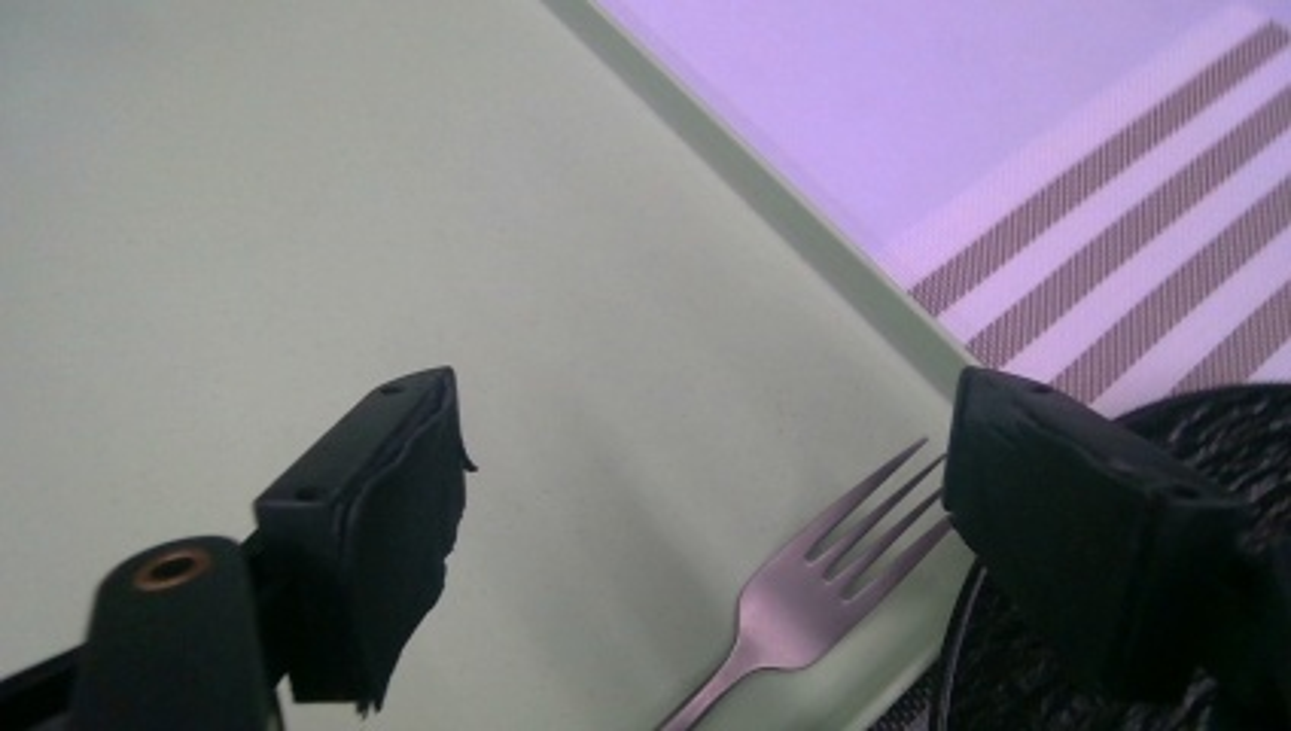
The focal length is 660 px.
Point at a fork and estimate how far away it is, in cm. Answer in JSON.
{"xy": [808, 601], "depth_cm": 16.1}
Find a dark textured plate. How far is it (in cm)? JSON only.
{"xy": [1222, 427], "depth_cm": 16.2}
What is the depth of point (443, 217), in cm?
21.0
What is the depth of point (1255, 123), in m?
0.235
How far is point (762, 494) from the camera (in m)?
0.173
